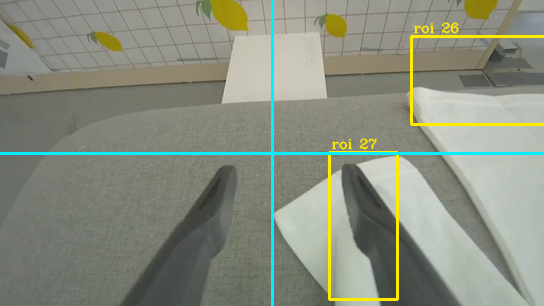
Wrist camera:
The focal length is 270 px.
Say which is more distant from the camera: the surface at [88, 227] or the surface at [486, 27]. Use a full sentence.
Looking at the surface at [88, 227] and the surface at [486, 27], the one further back is the surface at [486, 27].
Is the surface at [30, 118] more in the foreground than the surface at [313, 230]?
no
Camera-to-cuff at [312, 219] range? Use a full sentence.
From the viewpoint of this photo, the cuff at [312, 219] is 182 millimeters away.
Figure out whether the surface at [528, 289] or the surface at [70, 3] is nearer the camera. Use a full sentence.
Of the surface at [70, 3] and the surface at [528, 289], nearest the camera position is the surface at [528, 289].
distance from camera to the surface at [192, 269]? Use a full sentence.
The image puts the surface at [192, 269] at a depth of 71 millimeters.
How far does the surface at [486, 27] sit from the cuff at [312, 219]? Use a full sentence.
The Euclidean distance from the cuff at [312, 219] to the surface at [486, 27] measures 794 millimeters.
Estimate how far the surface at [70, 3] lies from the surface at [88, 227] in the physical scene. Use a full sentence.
Measured in 3D, the distance from the surface at [88, 227] to the surface at [70, 3] is 709 millimeters.
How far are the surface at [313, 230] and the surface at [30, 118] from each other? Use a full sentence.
A string stretched from the surface at [313, 230] to the surface at [30, 118] would measure 1054 millimeters.
